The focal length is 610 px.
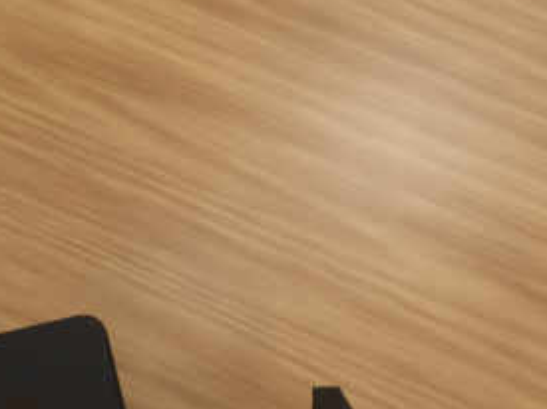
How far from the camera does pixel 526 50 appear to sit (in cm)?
25.9

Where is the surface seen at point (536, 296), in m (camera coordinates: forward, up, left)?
(0.254, -0.037, -0.104)

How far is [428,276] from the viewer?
255 mm

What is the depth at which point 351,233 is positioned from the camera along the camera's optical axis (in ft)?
0.841

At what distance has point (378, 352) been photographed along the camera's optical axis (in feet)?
0.833

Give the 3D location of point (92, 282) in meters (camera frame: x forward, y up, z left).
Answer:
(0.256, -0.034, 0.078)

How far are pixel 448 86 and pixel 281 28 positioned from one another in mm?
71

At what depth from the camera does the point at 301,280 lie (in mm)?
256

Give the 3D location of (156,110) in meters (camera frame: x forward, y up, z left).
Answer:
(0.259, 0.040, 0.050)

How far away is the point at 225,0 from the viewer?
0.261 m

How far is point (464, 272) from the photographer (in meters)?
0.255

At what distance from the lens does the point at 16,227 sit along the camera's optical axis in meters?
0.258

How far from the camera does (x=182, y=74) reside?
26.0 centimetres
